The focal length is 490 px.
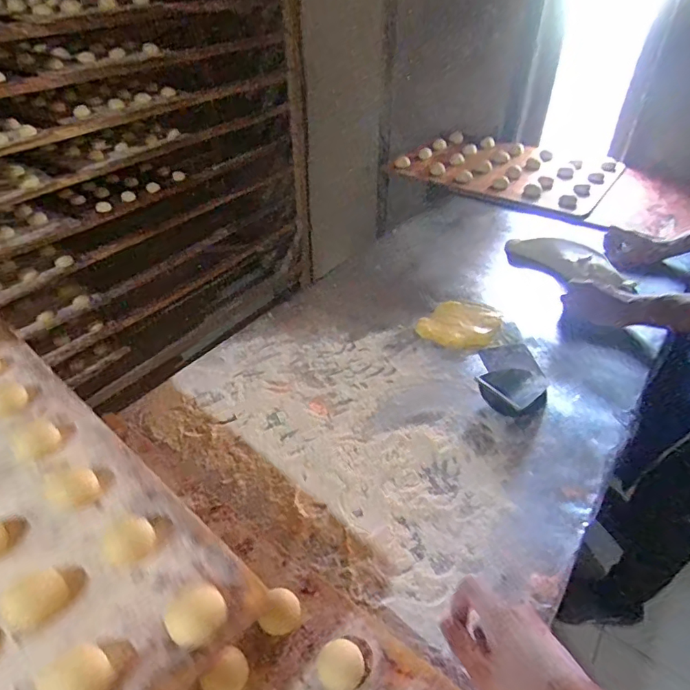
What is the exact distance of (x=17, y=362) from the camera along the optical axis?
0.606m

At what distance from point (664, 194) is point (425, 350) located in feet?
2.963

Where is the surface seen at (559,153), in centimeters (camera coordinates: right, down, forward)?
(63.8, -57.1, 145.2)

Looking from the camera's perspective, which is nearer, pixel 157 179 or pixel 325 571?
pixel 325 571

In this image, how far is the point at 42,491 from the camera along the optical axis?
45.9 cm

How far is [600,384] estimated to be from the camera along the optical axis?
2.585ft

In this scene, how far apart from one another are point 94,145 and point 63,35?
29.5 centimetres

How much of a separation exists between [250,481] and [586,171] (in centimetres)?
131.2

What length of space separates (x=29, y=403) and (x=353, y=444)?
405mm

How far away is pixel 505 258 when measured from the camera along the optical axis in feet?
3.564

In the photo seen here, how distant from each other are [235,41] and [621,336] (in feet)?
5.146

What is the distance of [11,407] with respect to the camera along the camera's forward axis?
0.535 meters

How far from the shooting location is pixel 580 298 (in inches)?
38.38

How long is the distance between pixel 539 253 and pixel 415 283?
30.2cm

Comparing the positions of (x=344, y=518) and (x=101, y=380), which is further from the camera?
(x=101, y=380)

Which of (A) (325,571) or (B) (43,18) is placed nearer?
(A) (325,571)

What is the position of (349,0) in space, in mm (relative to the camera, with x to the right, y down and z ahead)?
(17, -1223, 1733)

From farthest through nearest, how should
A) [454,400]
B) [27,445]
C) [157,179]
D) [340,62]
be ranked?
[340,62] → [157,179] → [454,400] → [27,445]

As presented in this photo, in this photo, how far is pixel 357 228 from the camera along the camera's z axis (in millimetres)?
2293

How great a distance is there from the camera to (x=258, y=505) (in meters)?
0.627

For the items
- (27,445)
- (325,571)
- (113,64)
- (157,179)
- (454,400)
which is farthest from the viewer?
(157,179)

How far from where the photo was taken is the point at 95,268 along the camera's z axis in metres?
1.631

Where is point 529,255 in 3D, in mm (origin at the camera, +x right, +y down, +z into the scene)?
(415, -202, 1100)
